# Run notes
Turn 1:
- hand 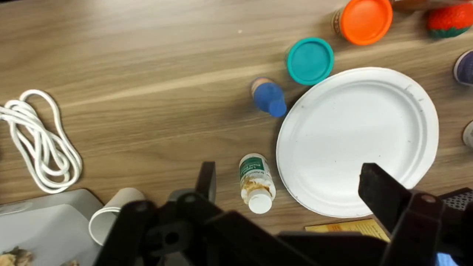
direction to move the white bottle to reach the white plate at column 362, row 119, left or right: right
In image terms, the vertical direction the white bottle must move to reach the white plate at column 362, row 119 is up.
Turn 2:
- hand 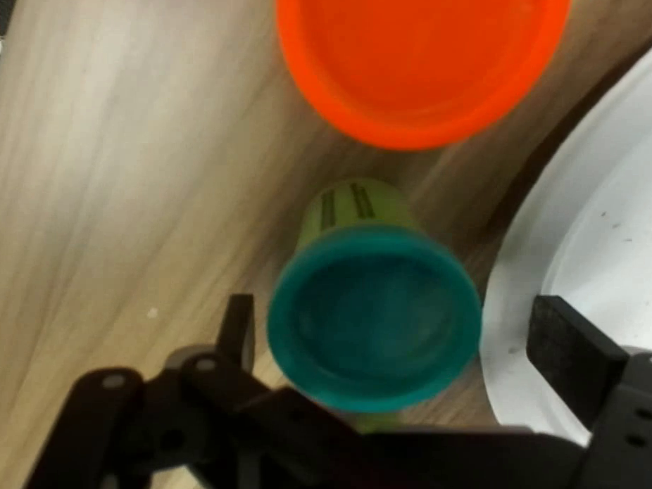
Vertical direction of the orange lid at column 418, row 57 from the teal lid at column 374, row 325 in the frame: up
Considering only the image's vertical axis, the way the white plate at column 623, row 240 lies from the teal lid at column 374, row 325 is up.
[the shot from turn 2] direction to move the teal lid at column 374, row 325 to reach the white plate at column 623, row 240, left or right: right
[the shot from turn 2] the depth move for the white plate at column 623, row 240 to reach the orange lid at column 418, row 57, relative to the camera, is closer
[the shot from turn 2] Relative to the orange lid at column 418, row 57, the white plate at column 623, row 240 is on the right in the image.
